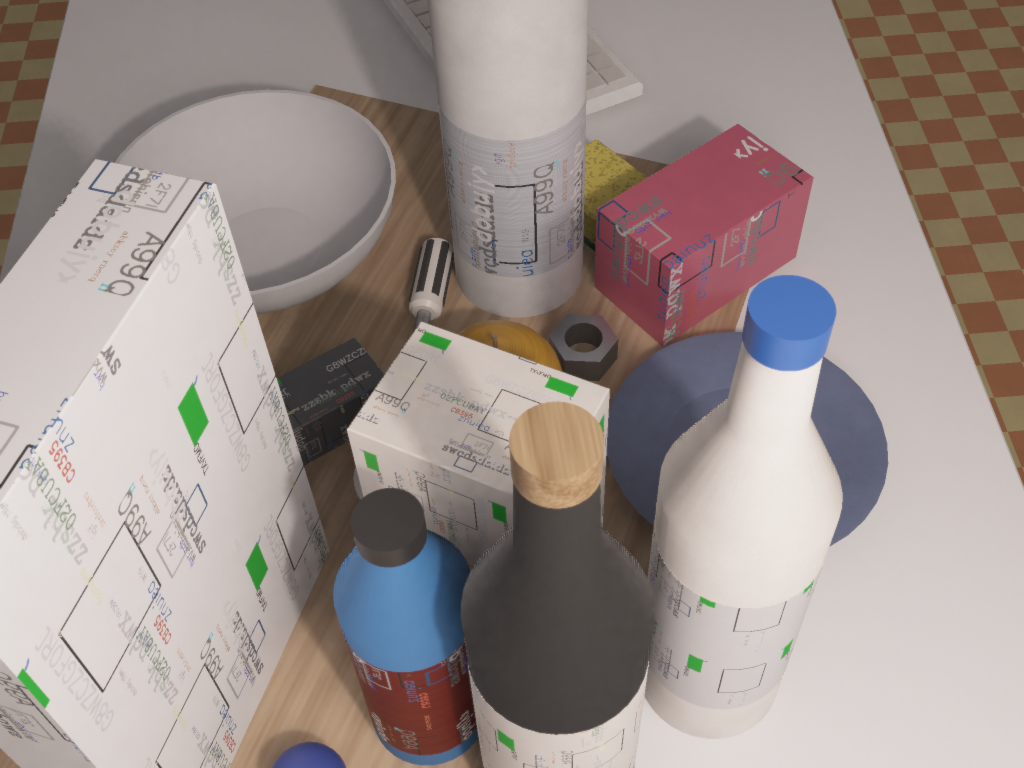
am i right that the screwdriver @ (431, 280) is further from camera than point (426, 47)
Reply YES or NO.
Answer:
NO.
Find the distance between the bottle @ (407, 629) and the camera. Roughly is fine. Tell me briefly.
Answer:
Maybe 0.51 m.
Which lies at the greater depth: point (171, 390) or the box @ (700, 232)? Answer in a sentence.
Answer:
The box @ (700, 232) is further away.
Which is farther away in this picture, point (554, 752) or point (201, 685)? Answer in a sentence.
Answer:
That would be point (201, 685).
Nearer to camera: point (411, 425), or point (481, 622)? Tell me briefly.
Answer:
Looks like point (481, 622).
